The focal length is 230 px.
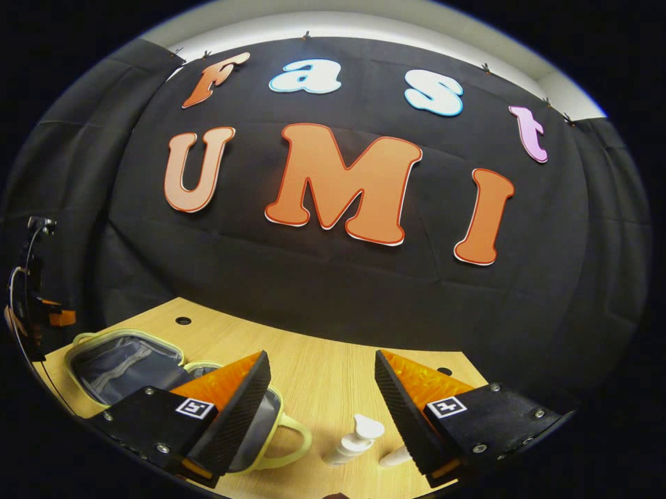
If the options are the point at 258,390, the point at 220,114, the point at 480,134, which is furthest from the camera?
the point at 220,114

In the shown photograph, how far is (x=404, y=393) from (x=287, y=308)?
1.932 ft

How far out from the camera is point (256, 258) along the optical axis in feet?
1.960

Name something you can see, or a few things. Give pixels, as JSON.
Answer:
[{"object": "open suitcase", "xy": [130, 368]}, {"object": "white pump bottle", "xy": [354, 440]}]

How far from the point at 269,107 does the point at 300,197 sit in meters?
0.341

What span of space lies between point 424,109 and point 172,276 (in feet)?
3.348

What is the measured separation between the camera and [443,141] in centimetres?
47.4

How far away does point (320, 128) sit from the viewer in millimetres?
501

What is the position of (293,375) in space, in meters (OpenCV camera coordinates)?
(-0.094, 0.353, 0.459)

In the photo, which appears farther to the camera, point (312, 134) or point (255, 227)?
point (255, 227)

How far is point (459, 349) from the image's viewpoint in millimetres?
620

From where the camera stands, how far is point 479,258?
532 mm

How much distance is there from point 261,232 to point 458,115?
2.270 ft

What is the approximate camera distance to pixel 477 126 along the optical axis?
0.446m

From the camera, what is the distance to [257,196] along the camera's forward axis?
55.4 cm

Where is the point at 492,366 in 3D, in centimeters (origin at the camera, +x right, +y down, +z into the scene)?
(67.0, 53.5, 61.4)

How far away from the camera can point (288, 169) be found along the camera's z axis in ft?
1.733

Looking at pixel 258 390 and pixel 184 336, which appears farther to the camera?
pixel 184 336
